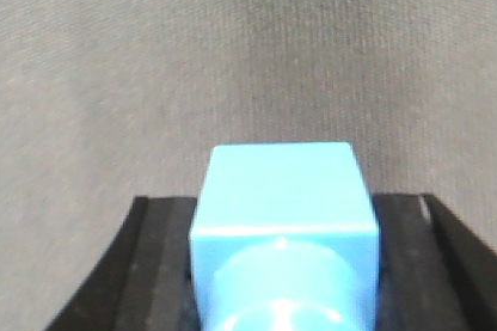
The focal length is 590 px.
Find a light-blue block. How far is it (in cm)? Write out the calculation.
Location: (286, 237)
Edges: (193, 265), (378, 264)
Apparent span = √((378 - 193)² + (265 - 264)²) = 185 px
Real span ≈ 2.7 cm
Depth = focal length × real span / apparent span = 590 × 2.7 / 185 = 8.6 cm
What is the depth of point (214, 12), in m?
0.23
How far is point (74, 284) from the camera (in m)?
0.23
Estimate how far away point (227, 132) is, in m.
0.24
